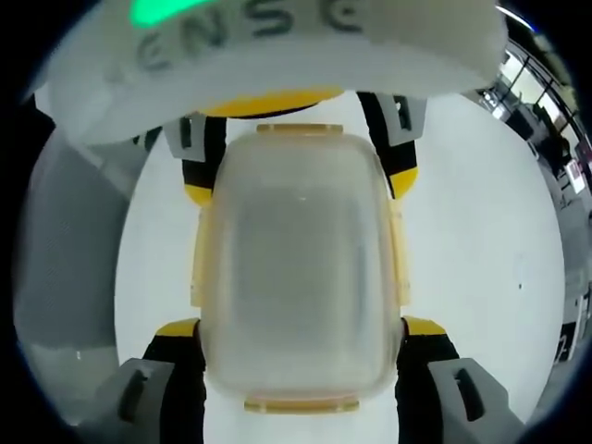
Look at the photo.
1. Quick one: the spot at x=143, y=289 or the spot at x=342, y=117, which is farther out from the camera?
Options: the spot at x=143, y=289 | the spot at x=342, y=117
the spot at x=342, y=117
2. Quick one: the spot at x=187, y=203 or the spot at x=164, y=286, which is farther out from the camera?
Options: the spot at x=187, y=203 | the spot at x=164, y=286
the spot at x=187, y=203
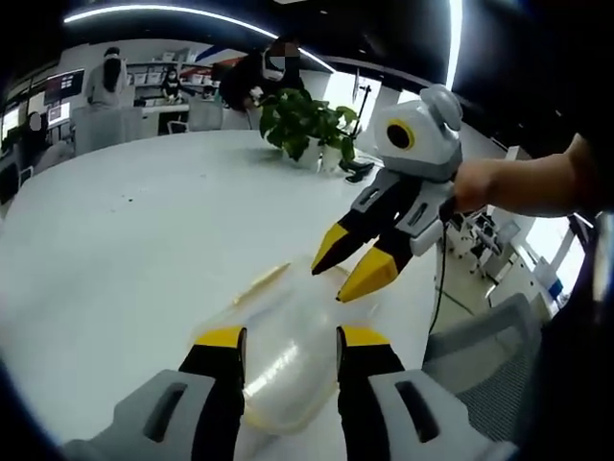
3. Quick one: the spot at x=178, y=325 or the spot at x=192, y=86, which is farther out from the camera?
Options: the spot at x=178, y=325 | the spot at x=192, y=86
the spot at x=192, y=86
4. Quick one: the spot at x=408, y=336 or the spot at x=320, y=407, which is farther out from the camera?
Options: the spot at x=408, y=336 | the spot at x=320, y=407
the spot at x=408, y=336
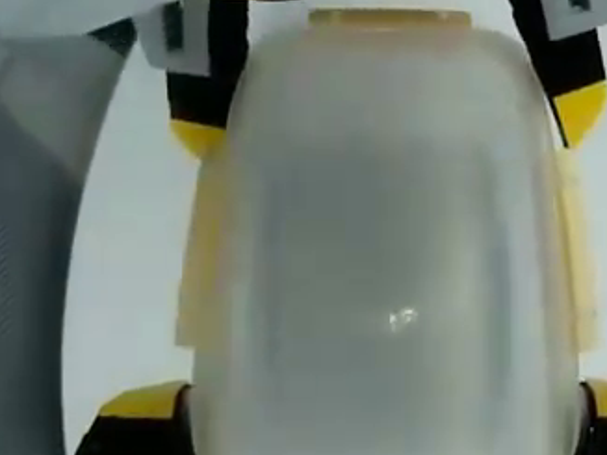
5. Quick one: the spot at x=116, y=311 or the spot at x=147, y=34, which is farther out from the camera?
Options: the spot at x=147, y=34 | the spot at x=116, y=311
the spot at x=116, y=311
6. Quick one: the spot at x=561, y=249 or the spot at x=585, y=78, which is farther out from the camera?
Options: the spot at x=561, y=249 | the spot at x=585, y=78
the spot at x=561, y=249
